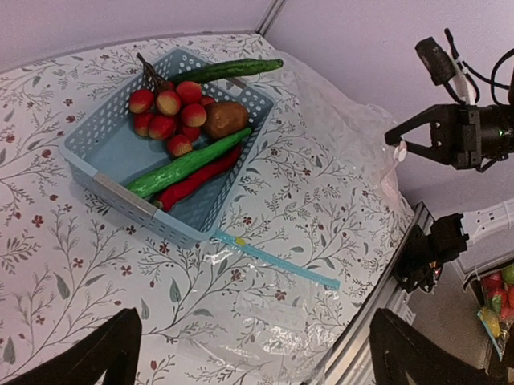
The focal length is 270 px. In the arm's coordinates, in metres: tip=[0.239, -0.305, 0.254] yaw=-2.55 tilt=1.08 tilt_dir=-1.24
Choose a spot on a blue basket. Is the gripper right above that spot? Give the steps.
Blue basket: pixel (106, 156)
Spot straight below the gripper: (162, 335)
Gap right in the image ≈ -0.121 m
Gap up in the image ≈ 0.227 m
Image right, in the arm's axes = (cos(yaw), sin(yaw)) = (cos(-2.55), sin(-2.55)) = (-0.830, -0.558)
Image up, in the arm's axes = (-sin(yaw), cos(yaw)) = (0.558, -0.830)
Move = gap right × image right + gap up × image up = -0.121 × (-0.830, -0.558) + 0.227 × (0.558, -0.830) = (0.227, -0.121) m
New position = tip + move = (0.239, -0.305) + (0.227, -0.121) = (0.466, -0.426) m
Distance to move = √(0.227² + (-0.121)²) = 0.257 m
Lined up (within 0.02 m)? 0.257 ≥ 0.02, so no
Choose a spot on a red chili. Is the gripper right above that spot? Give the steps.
Red chili: pixel (177, 192)
Spot straight below the gripper: (162, 335)
Gap right in the image ≈ -0.007 m (measured in the arm's xy plane; from this camera angle, the point appears right of the landing spot)
Gap up in the image ≈ 0.185 m
Image right, in the arm's axes = (cos(yaw), sin(yaw)) = (cos(-2.55), sin(-2.55)) = (-0.830, -0.558)
Image up, in the arm's axes = (-sin(yaw), cos(yaw)) = (0.558, -0.830)
Move = gap right × image right + gap up × image up = -0.007 × (-0.830, -0.558) + 0.185 × (0.558, -0.830) = (0.109, -0.150) m
New position = tip + move = (0.239, -0.305) + (0.109, -0.150) = (0.348, -0.455) m
Distance to move = √(0.109² + (-0.150)²) = 0.185 m
Lined up (within 0.02 m)? 0.185 ≥ 0.02, so no
